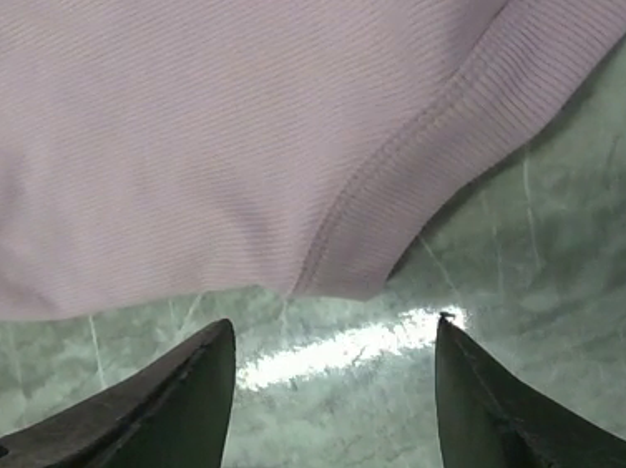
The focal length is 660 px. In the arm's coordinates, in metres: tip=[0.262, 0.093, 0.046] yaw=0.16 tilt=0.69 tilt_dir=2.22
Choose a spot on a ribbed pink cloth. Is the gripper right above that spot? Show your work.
Ribbed pink cloth: at (127, 83)
Where the gripper would land: (388, 289)
Gap right in the picture ≈ -0.083 m
Gap up in the picture ≈ 0.057 m
Picture right, in the arm's axes = (cos(yaw), sin(yaw)) = (cos(0.16), sin(0.16)) = (0.987, 0.159)
Picture up, in the arm's axes = (-sin(yaw), cos(yaw)) = (-0.159, 0.987)
Move = gap right · picture right + gap up · picture up = -0.083 · (0.987, 0.159) + 0.057 · (-0.159, 0.987) = (-0.091, 0.043) m
Target = tip + move = (0.262, 0.093) + (-0.091, 0.043) = (0.171, 0.136) m
Distance to move = √((-0.091)² + 0.043²) = 0.101 m
Lined up (within 0.02 m)? 0.101 ≥ 0.02, so no
